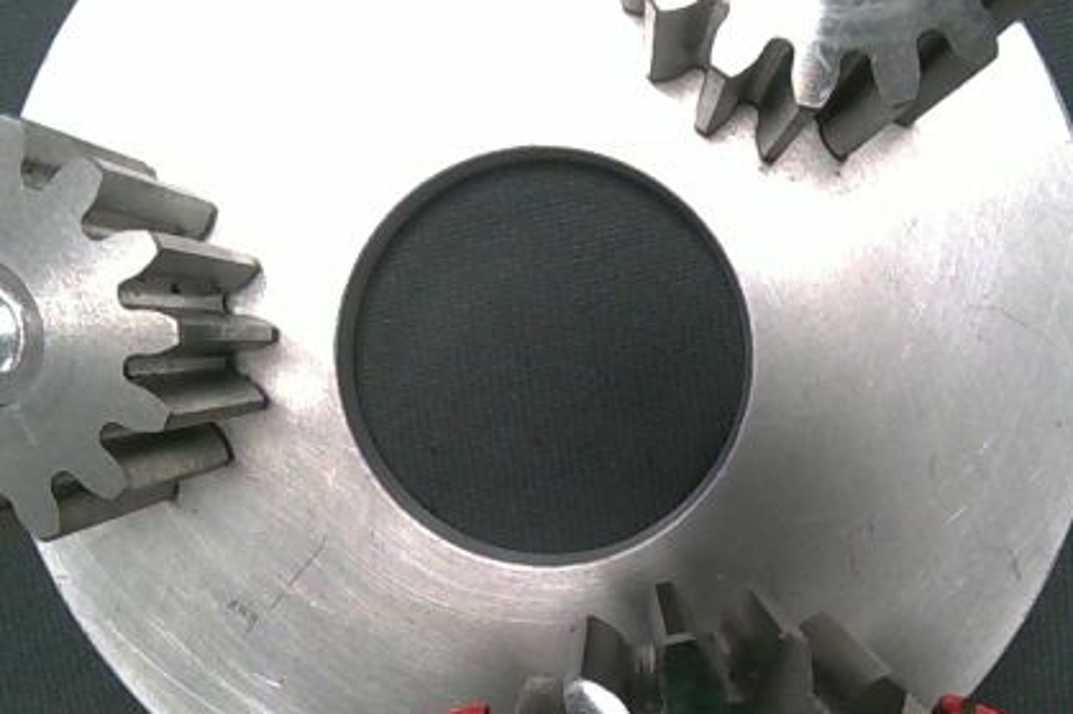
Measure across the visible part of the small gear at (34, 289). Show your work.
Physical span: about 3.9 cm
Edge pixels: (34, 126), (34, 533)
Apparent span = 533 - 126 = 407 px
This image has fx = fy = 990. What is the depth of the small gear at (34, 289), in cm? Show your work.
Depth = focal length * physical span / apparent span = 990 * 3.9 / 407 = 9.5 cm
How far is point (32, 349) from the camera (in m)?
0.095
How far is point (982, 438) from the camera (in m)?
0.122
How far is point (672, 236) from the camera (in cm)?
12.3
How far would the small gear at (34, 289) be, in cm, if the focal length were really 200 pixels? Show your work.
Depth = focal length * physical span / apparent span = 200 * 3.9 / 407 = 1.9 cm
